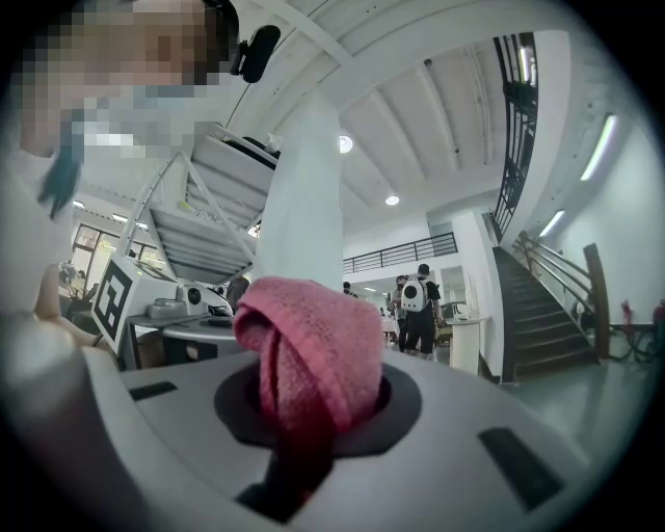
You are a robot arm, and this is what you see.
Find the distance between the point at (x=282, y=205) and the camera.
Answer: About 0.50 m.
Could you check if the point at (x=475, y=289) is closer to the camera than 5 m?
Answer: Yes.
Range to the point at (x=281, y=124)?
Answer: About 1.24 m.
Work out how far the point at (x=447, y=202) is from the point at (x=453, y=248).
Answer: About 1.92 m.
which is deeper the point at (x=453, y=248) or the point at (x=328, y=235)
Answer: The point at (x=453, y=248).
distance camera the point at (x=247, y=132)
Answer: About 1.28 m.
